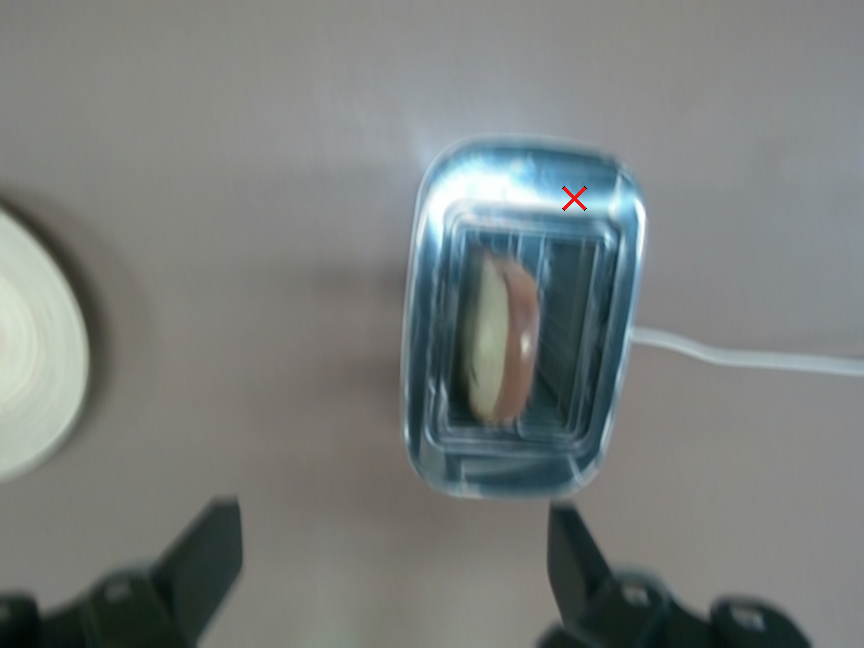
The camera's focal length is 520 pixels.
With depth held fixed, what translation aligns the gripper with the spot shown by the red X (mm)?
right by 101 and up by 121
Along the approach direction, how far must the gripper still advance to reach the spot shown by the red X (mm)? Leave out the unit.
184
